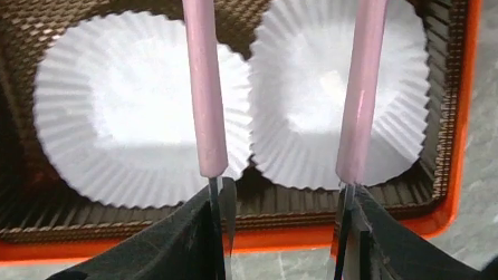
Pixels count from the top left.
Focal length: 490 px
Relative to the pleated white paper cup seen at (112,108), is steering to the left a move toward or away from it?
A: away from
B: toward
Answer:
B
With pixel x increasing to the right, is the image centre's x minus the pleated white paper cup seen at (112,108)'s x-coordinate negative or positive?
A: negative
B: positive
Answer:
B
